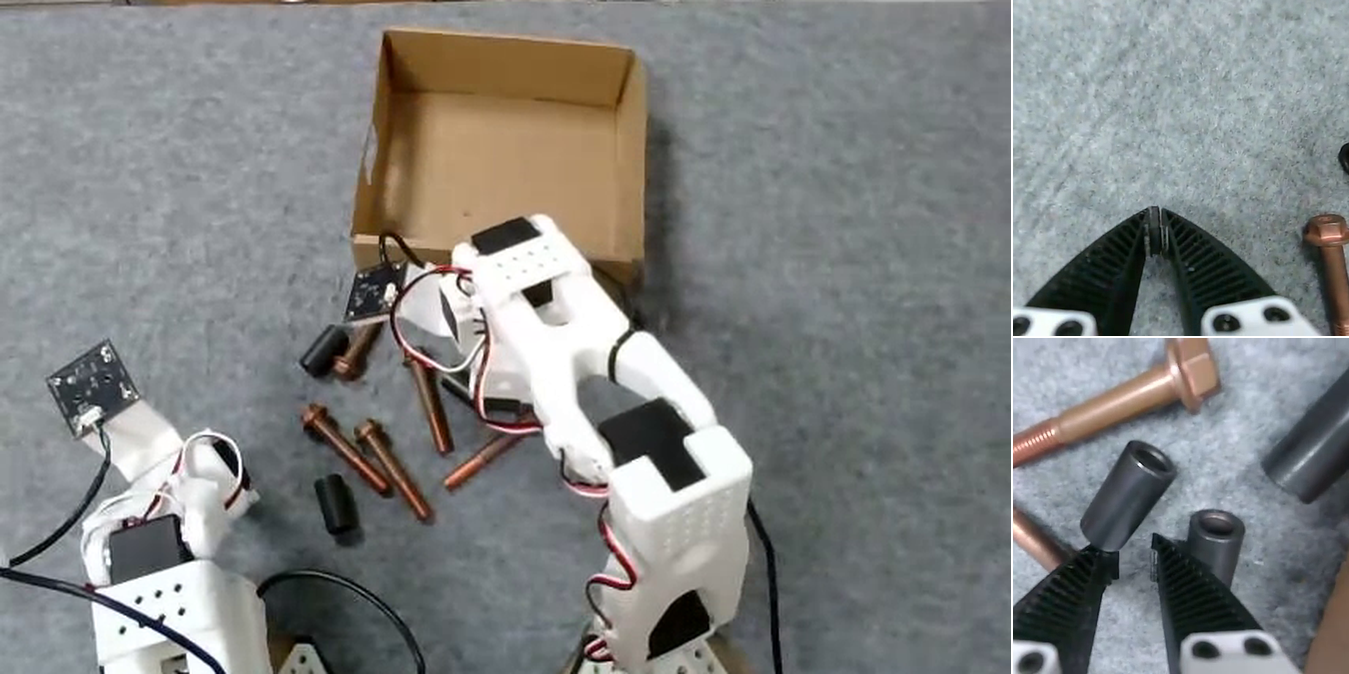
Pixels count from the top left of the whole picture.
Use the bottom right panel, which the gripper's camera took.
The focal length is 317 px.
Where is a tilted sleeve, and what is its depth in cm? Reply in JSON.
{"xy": [1128, 495], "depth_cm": 9.3}
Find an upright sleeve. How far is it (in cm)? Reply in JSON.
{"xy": [1214, 537], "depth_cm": 9.8}
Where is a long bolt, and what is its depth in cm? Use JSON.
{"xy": [1107, 412], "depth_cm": 8.7}
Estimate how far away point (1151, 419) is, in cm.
9.8
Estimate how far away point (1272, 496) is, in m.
0.105
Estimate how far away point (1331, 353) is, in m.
0.082
